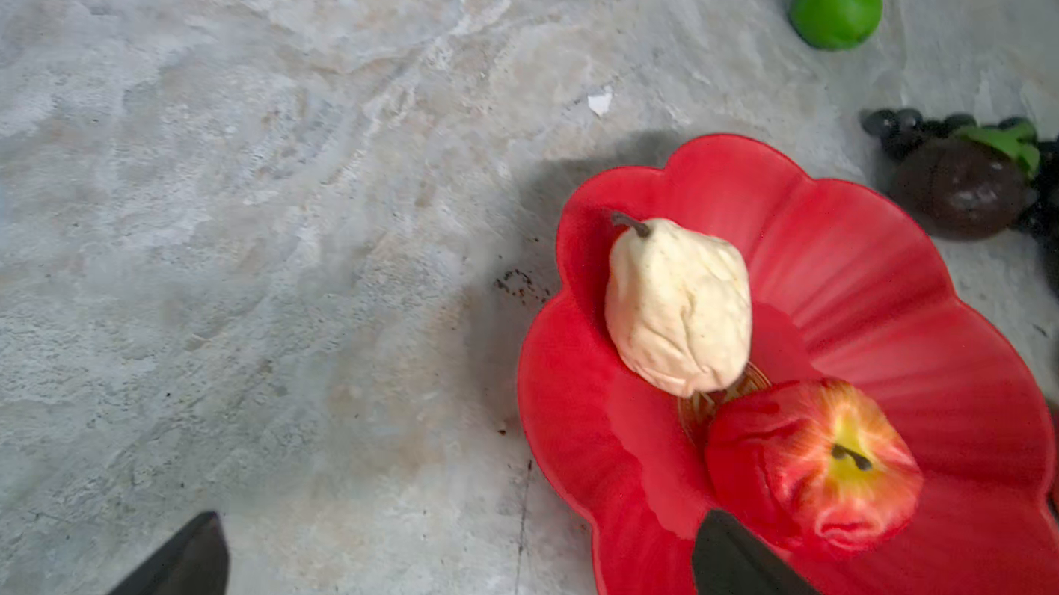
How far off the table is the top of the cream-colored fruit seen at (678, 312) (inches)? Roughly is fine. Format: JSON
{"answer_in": 3}
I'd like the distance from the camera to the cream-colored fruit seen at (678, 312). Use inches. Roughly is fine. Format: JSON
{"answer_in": 8}
